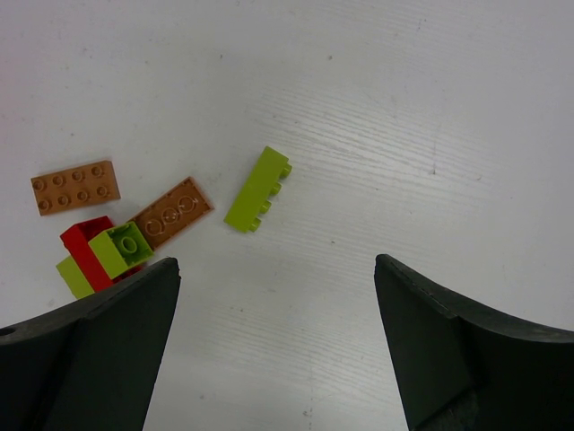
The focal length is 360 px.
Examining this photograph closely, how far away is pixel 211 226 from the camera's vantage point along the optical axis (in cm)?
29.0

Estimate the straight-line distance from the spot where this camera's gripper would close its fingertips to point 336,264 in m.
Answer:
0.150

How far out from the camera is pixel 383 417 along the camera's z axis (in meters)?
0.299

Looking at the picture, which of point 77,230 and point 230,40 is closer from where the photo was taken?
point 77,230

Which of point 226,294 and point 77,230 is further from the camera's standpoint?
point 226,294

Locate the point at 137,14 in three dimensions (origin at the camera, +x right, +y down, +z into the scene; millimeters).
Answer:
(-121, -162, 280)

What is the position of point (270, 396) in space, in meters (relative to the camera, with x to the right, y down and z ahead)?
(-0.016, 0.151, 0.298)

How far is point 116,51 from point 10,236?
0.576 ft

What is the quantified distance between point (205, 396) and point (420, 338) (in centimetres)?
25.6

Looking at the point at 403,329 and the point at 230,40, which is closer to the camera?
the point at 403,329

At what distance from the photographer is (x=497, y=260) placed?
290 mm

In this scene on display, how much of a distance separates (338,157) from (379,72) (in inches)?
2.96

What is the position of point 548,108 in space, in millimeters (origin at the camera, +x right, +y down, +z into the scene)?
(209, -88, 282)

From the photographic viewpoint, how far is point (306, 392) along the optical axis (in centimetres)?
29.8

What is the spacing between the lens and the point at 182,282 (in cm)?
29.3

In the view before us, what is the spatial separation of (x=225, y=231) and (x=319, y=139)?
0.106 meters

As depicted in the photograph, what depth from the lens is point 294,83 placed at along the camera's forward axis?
11.12 inches

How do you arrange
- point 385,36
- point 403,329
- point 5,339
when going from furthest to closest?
point 385,36, point 403,329, point 5,339

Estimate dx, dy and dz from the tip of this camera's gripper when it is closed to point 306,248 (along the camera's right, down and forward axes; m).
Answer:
(0.019, 0.005, 0.141)

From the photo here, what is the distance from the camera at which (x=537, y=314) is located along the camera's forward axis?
292 millimetres

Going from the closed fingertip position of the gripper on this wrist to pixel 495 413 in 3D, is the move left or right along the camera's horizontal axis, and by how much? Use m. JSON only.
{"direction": "right", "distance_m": 0.044}

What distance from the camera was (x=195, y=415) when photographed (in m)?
0.299

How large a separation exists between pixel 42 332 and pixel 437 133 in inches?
11.28

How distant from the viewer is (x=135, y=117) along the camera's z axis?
285 mm

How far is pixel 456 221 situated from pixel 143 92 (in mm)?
274

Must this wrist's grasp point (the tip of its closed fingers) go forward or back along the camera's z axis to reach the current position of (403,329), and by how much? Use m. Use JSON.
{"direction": "back", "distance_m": 0.038}

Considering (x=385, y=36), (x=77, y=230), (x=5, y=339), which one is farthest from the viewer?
(x=385, y=36)
